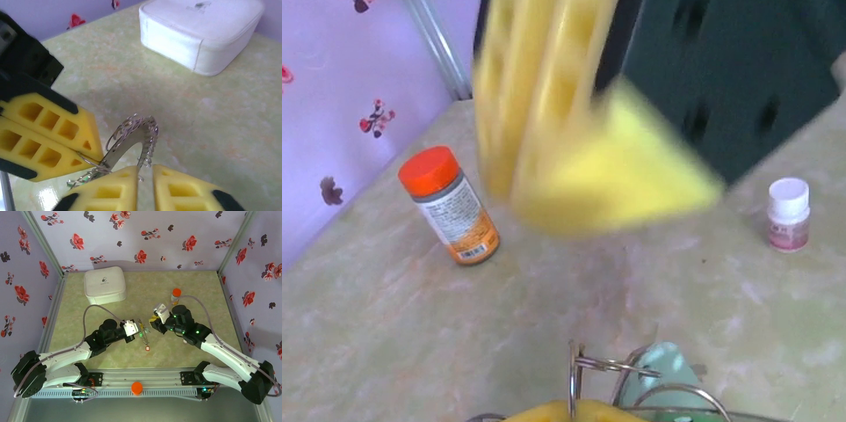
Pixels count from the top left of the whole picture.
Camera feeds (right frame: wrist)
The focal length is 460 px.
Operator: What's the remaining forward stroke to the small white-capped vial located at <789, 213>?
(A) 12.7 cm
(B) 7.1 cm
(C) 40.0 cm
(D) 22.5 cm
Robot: (D) 22.5 cm
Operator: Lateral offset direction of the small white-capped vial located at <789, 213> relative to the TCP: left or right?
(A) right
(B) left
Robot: (A) right
